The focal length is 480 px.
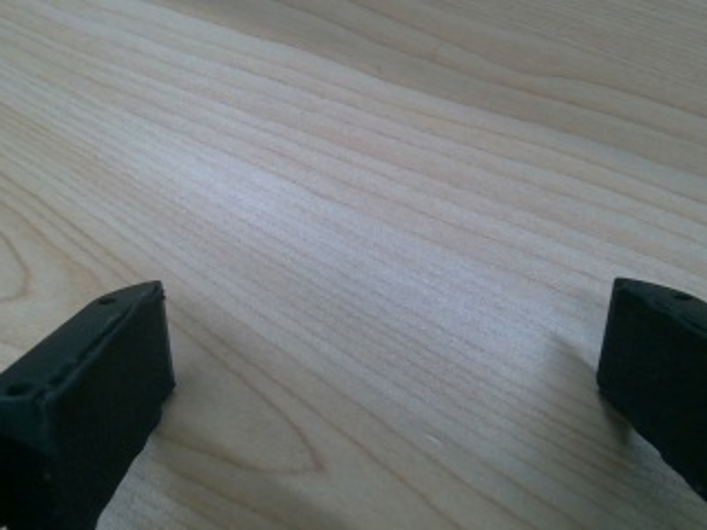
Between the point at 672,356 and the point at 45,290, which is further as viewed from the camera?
the point at 45,290

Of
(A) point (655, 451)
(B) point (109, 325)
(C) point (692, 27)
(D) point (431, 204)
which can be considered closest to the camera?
(B) point (109, 325)

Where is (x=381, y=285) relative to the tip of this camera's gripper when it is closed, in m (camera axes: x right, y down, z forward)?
(0.000, -0.002, 0.000)

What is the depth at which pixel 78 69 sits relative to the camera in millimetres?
142

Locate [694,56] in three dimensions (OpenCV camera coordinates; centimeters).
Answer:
(10.5, -6.4, 14.9)

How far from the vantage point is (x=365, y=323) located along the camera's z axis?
0.108 meters

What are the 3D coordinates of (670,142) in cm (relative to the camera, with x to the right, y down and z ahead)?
(8.7, -3.4, 13.4)

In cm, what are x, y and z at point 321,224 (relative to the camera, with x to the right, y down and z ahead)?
(-0.8, -1.0, 12.0)

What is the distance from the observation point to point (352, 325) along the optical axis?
108 mm

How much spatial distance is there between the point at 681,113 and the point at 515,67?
0.158 ft

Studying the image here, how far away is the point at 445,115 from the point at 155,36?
95mm

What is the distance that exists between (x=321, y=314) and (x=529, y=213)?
0.192 ft

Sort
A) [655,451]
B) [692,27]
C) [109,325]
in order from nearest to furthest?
[109,325], [655,451], [692,27]

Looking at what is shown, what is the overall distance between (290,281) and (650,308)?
7.1 centimetres

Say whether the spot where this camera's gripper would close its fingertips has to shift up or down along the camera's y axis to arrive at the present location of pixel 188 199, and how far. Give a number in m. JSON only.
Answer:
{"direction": "up", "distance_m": 0.023}

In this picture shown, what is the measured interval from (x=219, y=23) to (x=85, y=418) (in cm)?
13.6

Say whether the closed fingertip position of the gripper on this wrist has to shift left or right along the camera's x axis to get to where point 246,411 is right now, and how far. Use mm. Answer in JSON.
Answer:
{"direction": "left", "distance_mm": 28}

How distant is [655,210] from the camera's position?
0.123 meters

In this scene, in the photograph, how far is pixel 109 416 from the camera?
0.215 ft

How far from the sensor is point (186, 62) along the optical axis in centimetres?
14.5

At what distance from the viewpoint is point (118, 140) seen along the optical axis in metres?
0.130

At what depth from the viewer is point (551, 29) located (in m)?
0.154

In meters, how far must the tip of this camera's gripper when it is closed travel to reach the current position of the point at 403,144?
0.044

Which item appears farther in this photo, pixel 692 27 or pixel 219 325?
pixel 692 27

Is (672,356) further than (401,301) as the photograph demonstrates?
No

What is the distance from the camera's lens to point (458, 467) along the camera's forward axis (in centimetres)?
9.5

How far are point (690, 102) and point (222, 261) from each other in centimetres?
14.0
